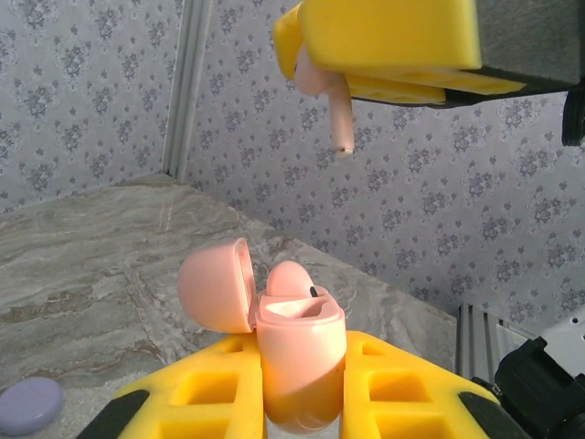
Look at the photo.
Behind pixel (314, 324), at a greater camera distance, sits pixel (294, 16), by 2.3 cm.
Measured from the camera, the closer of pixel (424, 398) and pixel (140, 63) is pixel (424, 398).
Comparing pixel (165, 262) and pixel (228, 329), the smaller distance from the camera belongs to pixel (228, 329).
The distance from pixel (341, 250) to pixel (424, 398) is 73.4 cm.
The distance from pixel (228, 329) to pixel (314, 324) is 2.0 cm.
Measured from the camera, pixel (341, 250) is 79.2 cm away.
